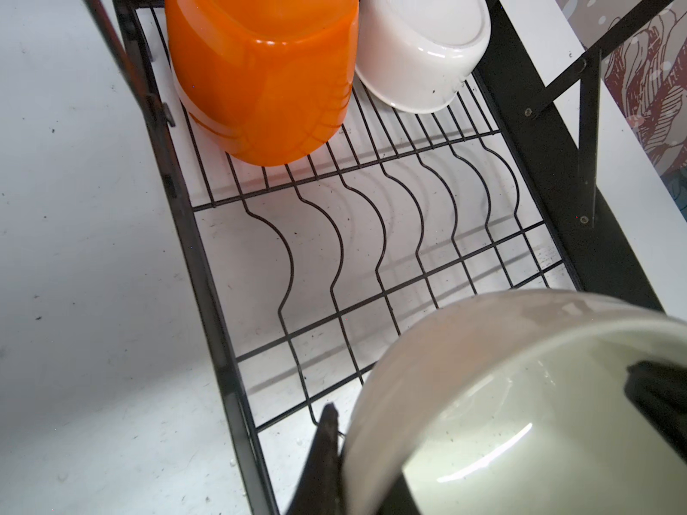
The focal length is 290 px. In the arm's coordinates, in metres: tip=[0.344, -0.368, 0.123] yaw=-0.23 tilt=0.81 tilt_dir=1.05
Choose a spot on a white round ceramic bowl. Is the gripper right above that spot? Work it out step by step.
White round ceramic bowl: pixel (424, 40)
Where the gripper would land: (299, 383)
Gap right in the image ~ 0.063 m
Gap up in the image ~ 0.207 m
Image right, in the arm's axes = (cos(yaw), sin(yaw)) = (cos(-0.23), sin(-0.23)) = (0.974, -0.228)
Image up, in the arm's axes = (-sin(yaw), cos(yaw)) = (0.228, 0.974)
Move = gap right * image right + gap up * image up = 0.063 * (0.974, -0.228) + 0.207 * (0.228, 0.974) = (0.109, 0.187) m
Goal = tip + move = (0.344, -0.368) + (0.109, 0.187) = (0.453, -0.181) m
Length of the move = sqrt(0.109**2 + 0.187**2) = 0.216 m
Lined up (within 0.02 m)? 0.216 >= 0.02, so no
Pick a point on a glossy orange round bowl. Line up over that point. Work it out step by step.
Glossy orange round bowl: pixel (263, 58)
Where the gripper would land: (299, 383)
Gap right in the image ~ -0.038 m
Gap up in the image ~ 0.141 m
Image right, in the arm's axes = (cos(yaw), sin(yaw)) = (cos(-0.23), sin(-0.23)) = (0.974, -0.228)
Image up, in the arm's axes = (-sin(yaw), cos(yaw)) = (0.228, 0.974)
Move = gap right * image right + gap up * image up = -0.038 * (0.974, -0.228) + 0.141 * (0.228, 0.974) = (-0.005, 0.146) m
Goal = tip + move = (0.344, -0.368) + (-0.005, 0.146) = (0.339, -0.222) m
Length of the move = sqrt((-0.005)**2 + 0.146**2) = 0.146 m
Lined up before moving (within 0.02 m)? 0.146 >= 0.02, so no
